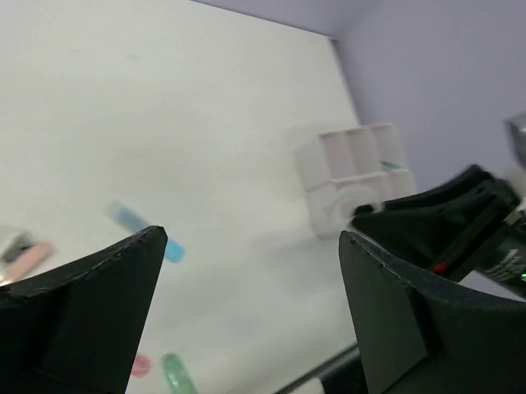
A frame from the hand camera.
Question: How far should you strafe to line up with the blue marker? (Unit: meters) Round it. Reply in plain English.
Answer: 0.18 metres to the left, roughly.

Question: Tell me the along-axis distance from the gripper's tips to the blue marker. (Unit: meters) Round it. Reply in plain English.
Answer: 0.17 metres or so.

